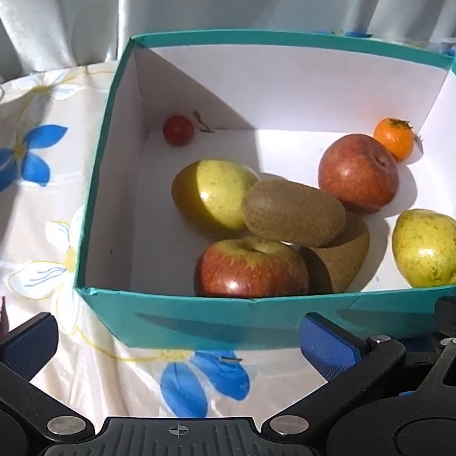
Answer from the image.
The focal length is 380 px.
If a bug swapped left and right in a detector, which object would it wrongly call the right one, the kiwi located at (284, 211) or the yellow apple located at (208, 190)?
The yellow apple
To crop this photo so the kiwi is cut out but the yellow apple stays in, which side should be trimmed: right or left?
Right
